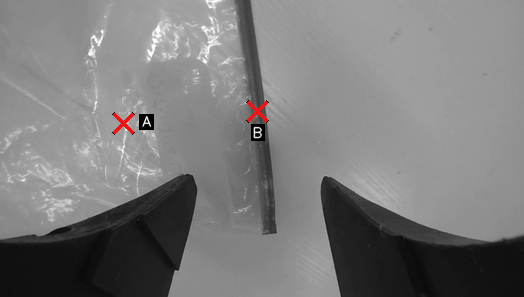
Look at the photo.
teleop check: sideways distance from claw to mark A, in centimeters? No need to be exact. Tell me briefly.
Something like 11cm to the left.
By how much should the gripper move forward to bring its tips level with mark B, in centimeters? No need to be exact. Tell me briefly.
About 9cm, forward only.
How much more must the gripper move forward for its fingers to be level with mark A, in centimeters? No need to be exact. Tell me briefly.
7cm ahead.
